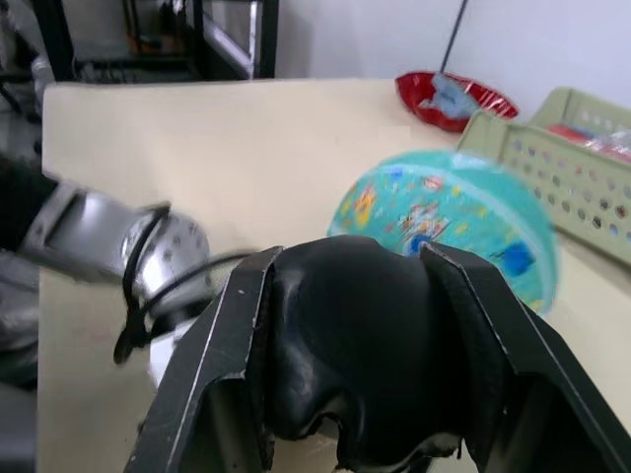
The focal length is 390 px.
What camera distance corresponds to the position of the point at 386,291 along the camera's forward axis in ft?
0.238

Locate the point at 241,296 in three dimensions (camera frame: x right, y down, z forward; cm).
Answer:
(-1.4, 1.2, 6.9)

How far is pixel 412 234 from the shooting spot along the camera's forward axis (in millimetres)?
239

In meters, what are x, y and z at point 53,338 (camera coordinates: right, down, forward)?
(-0.209, 0.085, 0.301)

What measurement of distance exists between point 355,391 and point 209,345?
0.024m

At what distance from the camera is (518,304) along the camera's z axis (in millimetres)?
65

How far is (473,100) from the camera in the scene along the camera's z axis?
69.5 centimetres

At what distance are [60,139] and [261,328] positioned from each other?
1.922ft

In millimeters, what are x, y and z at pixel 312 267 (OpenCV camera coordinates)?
(-1, 7, 74)

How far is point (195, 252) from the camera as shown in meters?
0.267

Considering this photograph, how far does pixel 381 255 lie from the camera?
0.080 metres

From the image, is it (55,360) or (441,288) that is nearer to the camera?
(441,288)

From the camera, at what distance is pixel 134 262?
0.251 metres

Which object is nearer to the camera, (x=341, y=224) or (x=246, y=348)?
(x=246, y=348)

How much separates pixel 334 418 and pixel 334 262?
0.028 m

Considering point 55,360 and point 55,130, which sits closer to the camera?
point 55,360

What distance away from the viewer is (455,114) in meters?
0.653

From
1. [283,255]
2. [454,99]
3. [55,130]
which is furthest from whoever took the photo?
[454,99]

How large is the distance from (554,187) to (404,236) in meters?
0.314

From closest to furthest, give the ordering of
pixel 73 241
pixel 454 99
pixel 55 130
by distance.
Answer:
pixel 73 241, pixel 55 130, pixel 454 99

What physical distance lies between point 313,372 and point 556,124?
71.2 centimetres

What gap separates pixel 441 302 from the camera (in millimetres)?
74

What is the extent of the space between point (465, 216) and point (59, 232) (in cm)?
26.0
